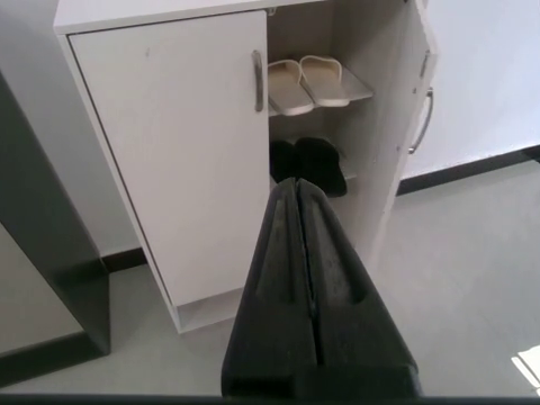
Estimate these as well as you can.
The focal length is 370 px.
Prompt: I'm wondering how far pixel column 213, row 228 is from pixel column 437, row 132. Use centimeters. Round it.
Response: Approximately 91 centimeters.

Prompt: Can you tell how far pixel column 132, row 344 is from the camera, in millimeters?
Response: Approximately 1003 millimeters.

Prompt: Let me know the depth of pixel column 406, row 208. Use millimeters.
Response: Approximately 1339 millimeters.

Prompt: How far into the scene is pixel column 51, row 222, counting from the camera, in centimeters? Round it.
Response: Approximately 80 centimeters.

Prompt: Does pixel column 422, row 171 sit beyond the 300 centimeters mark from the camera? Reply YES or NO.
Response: NO.

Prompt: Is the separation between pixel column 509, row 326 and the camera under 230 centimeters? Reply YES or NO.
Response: YES.

